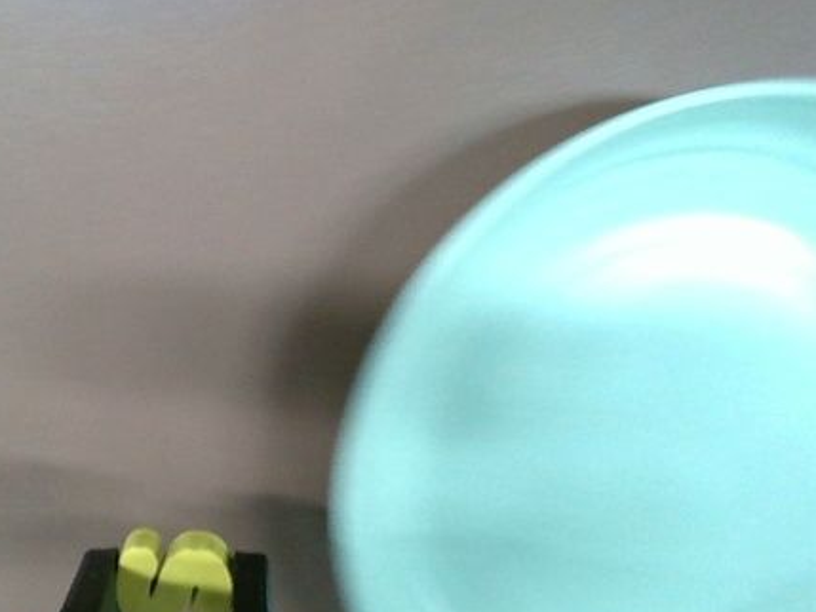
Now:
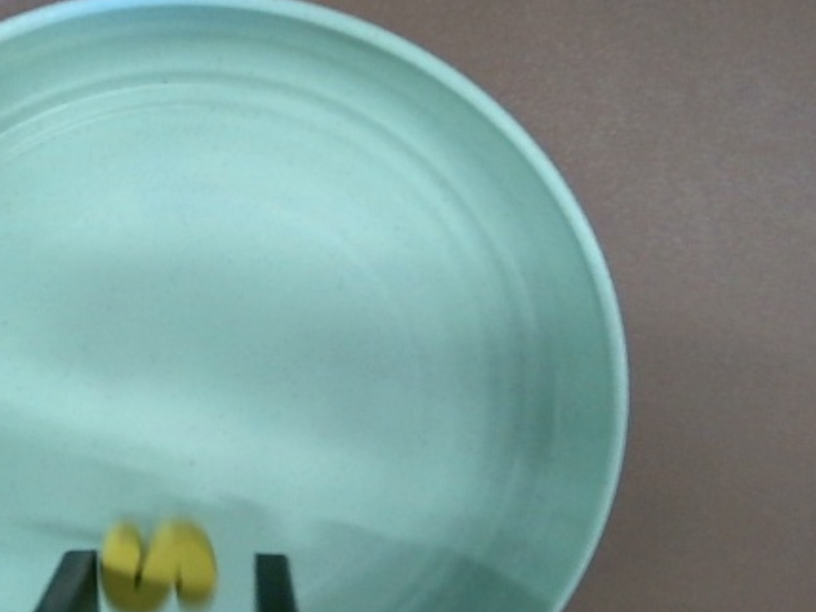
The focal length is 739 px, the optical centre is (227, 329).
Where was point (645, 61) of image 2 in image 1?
out of view
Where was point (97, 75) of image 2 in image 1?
[615, 161]
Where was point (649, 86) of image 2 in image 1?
out of view
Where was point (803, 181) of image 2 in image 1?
out of view
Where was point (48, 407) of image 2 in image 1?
[546, 448]
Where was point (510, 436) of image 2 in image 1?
out of view
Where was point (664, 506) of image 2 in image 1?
out of view
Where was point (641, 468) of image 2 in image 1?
out of view
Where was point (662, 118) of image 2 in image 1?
out of view
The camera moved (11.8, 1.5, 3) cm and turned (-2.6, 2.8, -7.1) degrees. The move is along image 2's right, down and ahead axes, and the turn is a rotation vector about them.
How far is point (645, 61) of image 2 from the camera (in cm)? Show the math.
In image 1: out of view, so can't triangulate
Estimated depth ≈ 17.1 cm
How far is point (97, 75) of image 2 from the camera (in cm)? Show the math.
In image 1: (615, 161)
Lens distortion: small
Corrected for the turn = (615, 161) rotated by (2.6, -2.8, 7.1) degrees = (593, 177)
Shift in x = 593 - 97 = 496 px
Pixels from centre = 593 - 227 = 366 px
Depth = (focal length × move right - pixels from centre × move ahead) / shift = (739 × 11.8 - 366 × 3) / 496 = (8720.2 - 1098) / 496 = 7622.2 / 496 = 15.4 cm
